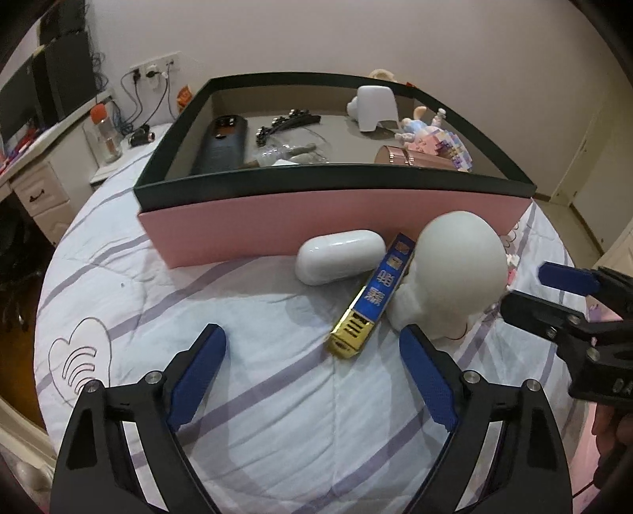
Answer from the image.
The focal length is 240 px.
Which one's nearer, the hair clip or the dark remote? The nearer one is the dark remote.
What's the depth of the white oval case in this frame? 4.3 in from the camera.
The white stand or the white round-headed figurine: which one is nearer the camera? The nearer one is the white round-headed figurine.
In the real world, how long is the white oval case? 1.8 in or so.
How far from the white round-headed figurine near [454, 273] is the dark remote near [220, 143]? Just about 7.8 in.
